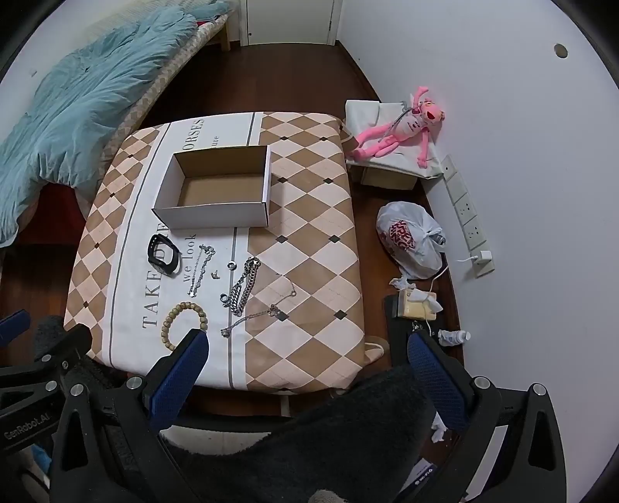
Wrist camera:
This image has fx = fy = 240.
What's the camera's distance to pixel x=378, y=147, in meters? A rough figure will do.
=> Maybe 0.79 meters.
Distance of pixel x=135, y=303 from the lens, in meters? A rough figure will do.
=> It's 0.32 meters away.
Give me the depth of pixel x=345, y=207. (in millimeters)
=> 406 millimeters from the camera.
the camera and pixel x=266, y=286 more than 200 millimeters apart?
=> Yep
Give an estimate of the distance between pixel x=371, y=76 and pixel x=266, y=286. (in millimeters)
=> Close to 1597 millimeters.
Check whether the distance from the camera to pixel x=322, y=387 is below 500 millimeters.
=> Yep
